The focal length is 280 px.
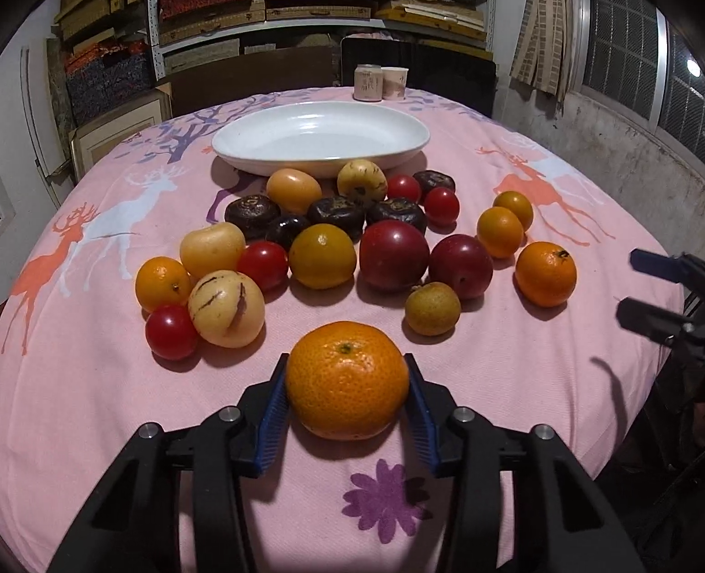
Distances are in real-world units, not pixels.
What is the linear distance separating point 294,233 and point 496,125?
0.536m

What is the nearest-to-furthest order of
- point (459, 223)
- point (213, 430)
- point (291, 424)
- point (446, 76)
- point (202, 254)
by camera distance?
point (213, 430), point (291, 424), point (202, 254), point (459, 223), point (446, 76)

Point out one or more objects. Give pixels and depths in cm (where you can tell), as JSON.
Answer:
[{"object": "little brown fruit", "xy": [432, 308], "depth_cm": 13.5}, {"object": "pink cloth", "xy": [98, 402]}, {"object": "small red tomato", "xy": [171, 331], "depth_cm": 11.5}, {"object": "big orange", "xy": [347, 379], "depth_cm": 8.7}, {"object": "striped yellow fruit", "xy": [226, 308], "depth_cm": 11.7}]

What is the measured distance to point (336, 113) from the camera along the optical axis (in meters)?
0.376

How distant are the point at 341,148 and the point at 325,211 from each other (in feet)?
0.536

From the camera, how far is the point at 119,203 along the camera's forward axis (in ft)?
0.776

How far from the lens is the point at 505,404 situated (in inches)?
4.43

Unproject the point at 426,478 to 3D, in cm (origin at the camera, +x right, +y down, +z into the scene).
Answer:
(3.0, 7.6, 9.0)

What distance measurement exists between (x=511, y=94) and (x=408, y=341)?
1949mm

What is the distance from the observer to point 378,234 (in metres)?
0.149

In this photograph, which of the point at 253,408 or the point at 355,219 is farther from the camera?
the point at 355,219

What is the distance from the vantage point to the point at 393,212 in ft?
0.616

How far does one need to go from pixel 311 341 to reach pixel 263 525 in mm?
77

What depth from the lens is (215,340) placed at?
11.9cm

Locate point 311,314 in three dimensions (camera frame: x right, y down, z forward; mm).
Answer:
(-22, 15, 153)

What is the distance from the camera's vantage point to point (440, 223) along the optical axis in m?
0.209

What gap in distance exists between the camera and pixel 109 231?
0.202 metres
